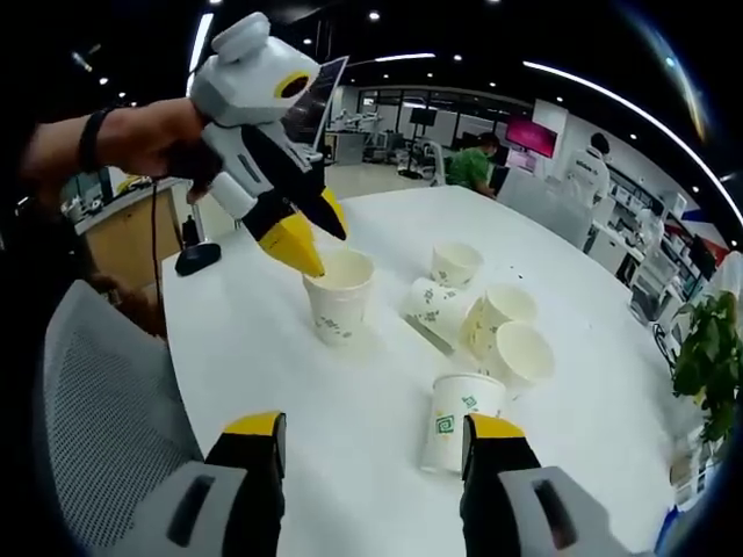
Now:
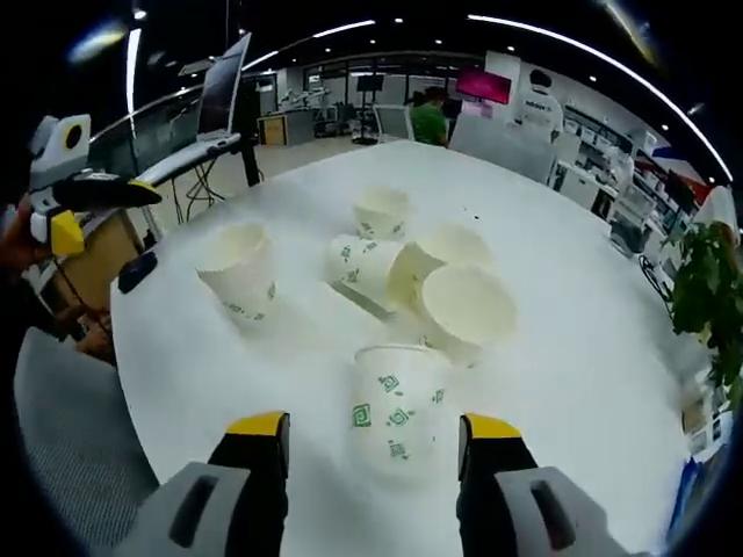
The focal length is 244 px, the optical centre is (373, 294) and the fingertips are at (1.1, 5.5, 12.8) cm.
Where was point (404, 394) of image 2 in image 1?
[479, 411]
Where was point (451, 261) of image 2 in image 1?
[515, 318]
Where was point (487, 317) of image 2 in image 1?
[536, 363]
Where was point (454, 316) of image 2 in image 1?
[515, 359]
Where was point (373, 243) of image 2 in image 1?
[451, 291]
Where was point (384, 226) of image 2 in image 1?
[458, 278]
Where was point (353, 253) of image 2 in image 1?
[435, 297]
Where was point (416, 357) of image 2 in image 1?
[488, 386]
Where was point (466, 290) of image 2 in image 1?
[523, 342]
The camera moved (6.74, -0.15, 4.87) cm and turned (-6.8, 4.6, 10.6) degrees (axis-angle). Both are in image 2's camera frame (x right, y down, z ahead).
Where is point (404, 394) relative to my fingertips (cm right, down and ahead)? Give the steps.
Same point in image 1: (479, 411)
Lens distortion: too large to triangulate
Depth ≈ 13.3 cm
Right of the camera ≈ 1.8 cm
Down from the camera ≈ 5.9 cm
From the fingertips = (right, down, depth) − fingertips = (1.8, 5.9, 13.3) − (1.1, 5.5, 12.8) = (0.7, 0.4, 0.5) cm
Between the fingers? maybe
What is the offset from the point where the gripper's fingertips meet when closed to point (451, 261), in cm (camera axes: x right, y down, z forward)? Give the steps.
Same point in image 1: (515, 318)
Lens distortion: too large to triangulate
Depth ≈ 19.3 cm
Right of the camera ≈ 6.4 cm
Down from the camera ≈ -2.7 cm
From the fingertips = (right, down, depth) − fingertips = (6.4, -2.7, 19.3) − (1.1, 5.5, 12.8) = (5.3, -8.2, 6.5) cm
Between the fingers? no
